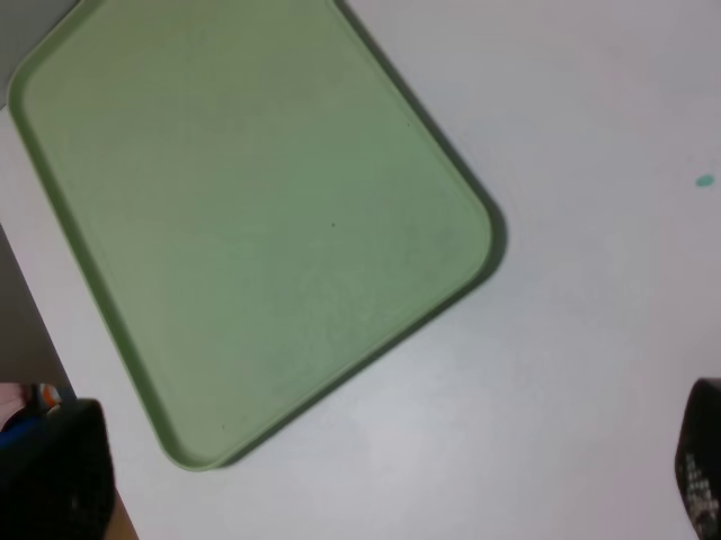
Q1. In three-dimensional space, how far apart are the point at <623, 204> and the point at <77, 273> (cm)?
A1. 39.3 cm

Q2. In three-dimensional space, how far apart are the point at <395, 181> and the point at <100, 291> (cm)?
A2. 23.9 cm

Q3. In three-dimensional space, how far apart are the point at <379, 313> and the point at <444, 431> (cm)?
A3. 8.1 cm

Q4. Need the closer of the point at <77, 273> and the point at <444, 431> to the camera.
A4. The point at <444, 431>

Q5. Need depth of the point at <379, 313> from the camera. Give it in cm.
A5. 42.2 cm

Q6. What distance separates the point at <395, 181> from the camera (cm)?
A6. 43.0 cm

